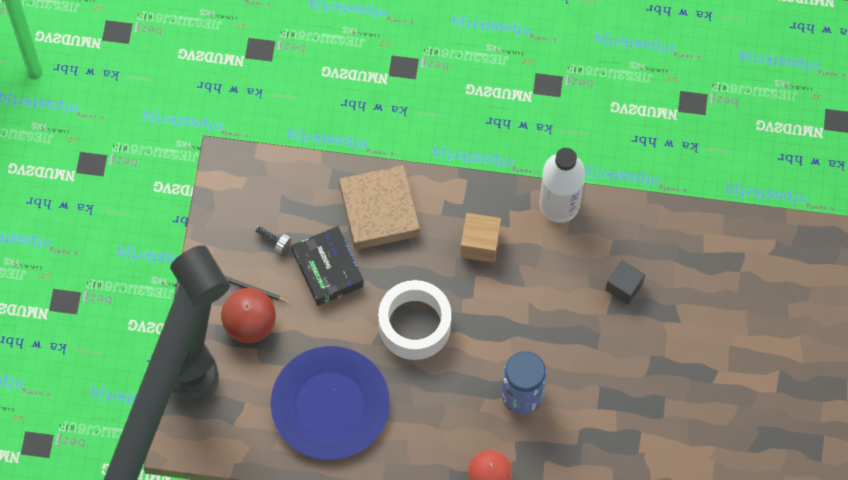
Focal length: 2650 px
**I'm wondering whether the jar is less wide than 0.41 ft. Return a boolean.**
True

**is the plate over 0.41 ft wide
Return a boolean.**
True

